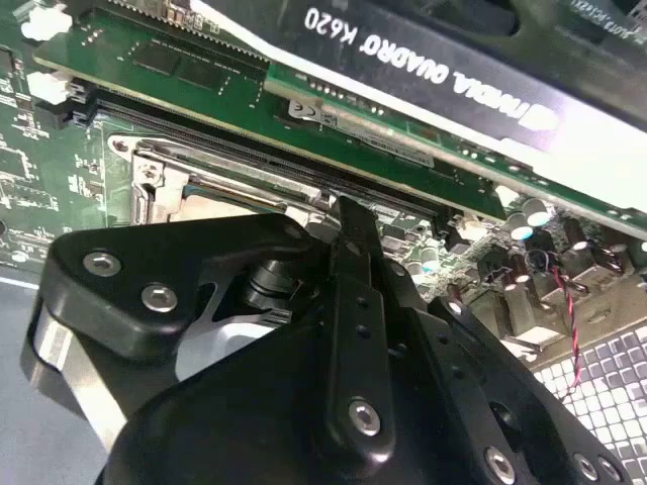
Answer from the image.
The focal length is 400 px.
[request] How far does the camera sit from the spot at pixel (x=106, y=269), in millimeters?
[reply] About 73 millimeters.
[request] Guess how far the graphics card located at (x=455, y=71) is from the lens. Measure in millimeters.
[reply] About 51 millimeters.
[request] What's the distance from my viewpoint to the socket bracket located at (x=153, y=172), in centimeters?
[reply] About 15.5 centimeters.
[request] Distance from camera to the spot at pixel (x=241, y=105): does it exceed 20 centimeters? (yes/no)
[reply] No.
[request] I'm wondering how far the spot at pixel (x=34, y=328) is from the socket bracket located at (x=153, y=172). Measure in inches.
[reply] About 3.5 inches.
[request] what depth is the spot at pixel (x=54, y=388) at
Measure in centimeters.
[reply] About 8.0 centimeters.
